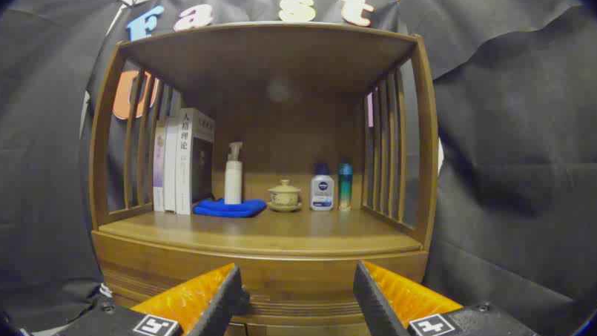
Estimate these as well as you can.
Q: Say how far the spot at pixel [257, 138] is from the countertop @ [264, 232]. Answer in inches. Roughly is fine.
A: 14 in.
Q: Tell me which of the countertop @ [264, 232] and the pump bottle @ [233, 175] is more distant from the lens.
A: The pump bottle.
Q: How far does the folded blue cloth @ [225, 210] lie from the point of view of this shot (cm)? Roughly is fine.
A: 50 cm.
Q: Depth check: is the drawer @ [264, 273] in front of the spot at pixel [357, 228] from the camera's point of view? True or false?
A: True.
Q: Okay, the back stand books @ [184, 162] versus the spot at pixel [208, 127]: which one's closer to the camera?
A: The back stand books @ [184, 162].
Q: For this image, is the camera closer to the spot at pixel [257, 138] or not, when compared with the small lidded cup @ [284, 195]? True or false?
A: False.
